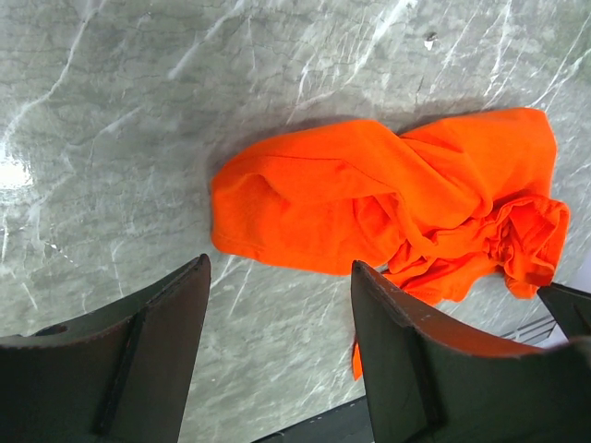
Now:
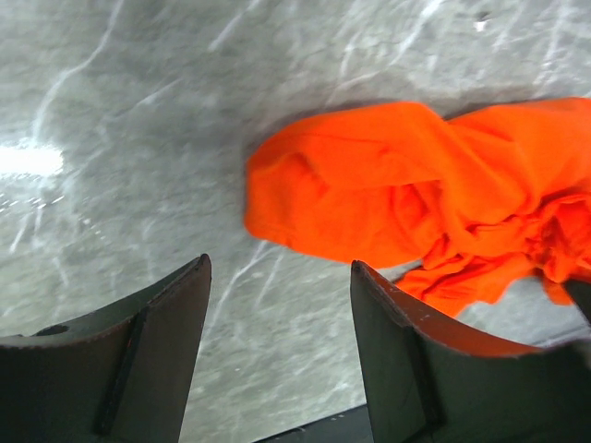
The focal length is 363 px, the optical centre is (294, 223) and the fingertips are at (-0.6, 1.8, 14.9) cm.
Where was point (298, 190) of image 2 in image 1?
[262, 207]
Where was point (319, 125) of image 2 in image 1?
[278, 144]
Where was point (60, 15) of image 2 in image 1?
[18, 52]
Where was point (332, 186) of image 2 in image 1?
[295, 202]
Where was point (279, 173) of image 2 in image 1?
[242, 192]
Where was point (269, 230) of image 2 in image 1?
[236, 245]
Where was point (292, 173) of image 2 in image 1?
[255, 191]
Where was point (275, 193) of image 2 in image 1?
[239, 210]
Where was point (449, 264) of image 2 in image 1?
[413, 267]
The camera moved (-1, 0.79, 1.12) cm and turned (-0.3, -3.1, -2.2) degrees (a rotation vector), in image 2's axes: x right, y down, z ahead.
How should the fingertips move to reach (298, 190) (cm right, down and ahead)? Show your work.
In image 1: (262, 207)
Lens distortion: small
With the camera's turn undone = (262, 207) rotated by (0.3, 3.1, 2.2) degrees = (282, 204)
Parallax in x = 282 - 298 = -16 px
Pixels from centre = 282 - 294 = -12 px
Depth = (focal length * move right - pixels from centre * move ahead) / parallax = (363 * (-1) - (-12) * 1.12) / (-16) = (-363 - (-13.44)) / (-16) = -349.56 / (-16) = 21.8 cm
Right of the camera = (x - centre x) * depth / focal length = (298 - 294) * 21.8 / 363 = 0.2 cm
Down from the camera = (y - centre y) * depth / focal length = (190 - 223) * 21.8 / 363 = -2.0 cm
From the fingertips = (right, down, depth) - fingertips = (0.2, -2.0, 21.8) - (-0.6, 1.8, 14.9) = (0.8, -3.8, 6.9) cm
Between the fingers? no
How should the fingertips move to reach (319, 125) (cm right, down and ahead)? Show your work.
In image 1: (278, 144)
Lens distortion: small
With the camera's turn undone = (278, 144) rotated by (0.3, 3.1, 2.2) degrees = (301, 142)
Parallax in x = 301 - 319 = -18 px
Pixels from centre = 301 - 294 = 7 px
Depth = (focal length * move right - pixels from centre * move ahead) / parallax = (363 * (-1) - 7 * 1.12) / (-18) = (-363 - 7.84) / (-18) = -370.84 / (-18) = 20.6 cm
Right of the camera = (x - centre x) * depth / focal length = (319 - 294) * 20.6 / 363 = 1.4 cm
Down from the camera = (y - centre y) * depth / focal length = (125 - 223) * 20.6 / 363 = -5.6 cm
From the fingertips = (right, down, depth) - fingertips = (1.4, -5.6, 20.6) - (-0.6, 1.8, 14.9) = (2.0, -7.4, 5.7) cm
Between the fingers? no
